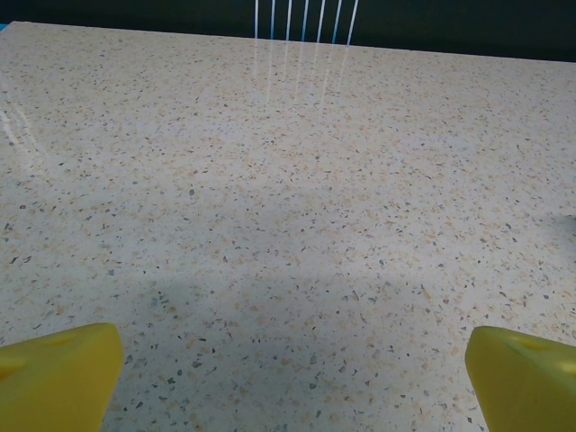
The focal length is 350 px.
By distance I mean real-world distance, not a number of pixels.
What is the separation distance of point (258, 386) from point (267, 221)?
0.313 ft

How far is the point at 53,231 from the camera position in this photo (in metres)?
0.200

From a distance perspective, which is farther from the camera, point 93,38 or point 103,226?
point 93,38

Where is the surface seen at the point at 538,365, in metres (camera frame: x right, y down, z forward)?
(0.049, 0.029, 0.068)

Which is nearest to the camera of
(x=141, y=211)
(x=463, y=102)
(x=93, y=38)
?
(x=141, y=211)

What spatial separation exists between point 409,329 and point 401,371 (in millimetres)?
22

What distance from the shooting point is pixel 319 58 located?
1.231ft

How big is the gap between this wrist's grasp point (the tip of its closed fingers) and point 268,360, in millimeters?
78

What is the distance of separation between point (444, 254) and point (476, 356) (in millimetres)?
133

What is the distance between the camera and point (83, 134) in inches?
10.16

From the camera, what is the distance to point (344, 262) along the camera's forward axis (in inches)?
7.99

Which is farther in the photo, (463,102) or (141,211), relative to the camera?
(463,102)

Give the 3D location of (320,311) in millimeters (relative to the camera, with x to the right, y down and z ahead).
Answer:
(17, 50, 181)

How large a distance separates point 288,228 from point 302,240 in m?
0.013

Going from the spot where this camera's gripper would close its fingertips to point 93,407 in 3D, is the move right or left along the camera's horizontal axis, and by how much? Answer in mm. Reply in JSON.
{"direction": "left", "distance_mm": 48}

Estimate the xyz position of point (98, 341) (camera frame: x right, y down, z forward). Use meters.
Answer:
(-0.046, 0.031, 0.085)

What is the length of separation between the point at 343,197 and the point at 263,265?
0.252ft

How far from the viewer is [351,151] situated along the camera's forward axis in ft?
0.891

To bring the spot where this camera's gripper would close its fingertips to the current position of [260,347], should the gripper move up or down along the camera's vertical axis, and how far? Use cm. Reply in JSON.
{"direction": "down", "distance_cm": 2.9}

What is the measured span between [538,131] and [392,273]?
0.757 ft

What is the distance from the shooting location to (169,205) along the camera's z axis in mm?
220

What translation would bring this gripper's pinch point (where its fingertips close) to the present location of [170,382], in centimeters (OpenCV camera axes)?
(-5.3, 3.9, 6.0)

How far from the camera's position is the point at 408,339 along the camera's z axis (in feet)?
0.574

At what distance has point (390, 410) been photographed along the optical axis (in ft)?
0.501

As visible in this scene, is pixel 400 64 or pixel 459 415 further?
pixel 400 64

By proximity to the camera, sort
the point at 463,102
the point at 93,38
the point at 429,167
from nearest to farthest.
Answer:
1. the point at 429,167
2. the point at 463,102
3. the point at 93,38

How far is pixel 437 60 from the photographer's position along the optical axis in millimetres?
398
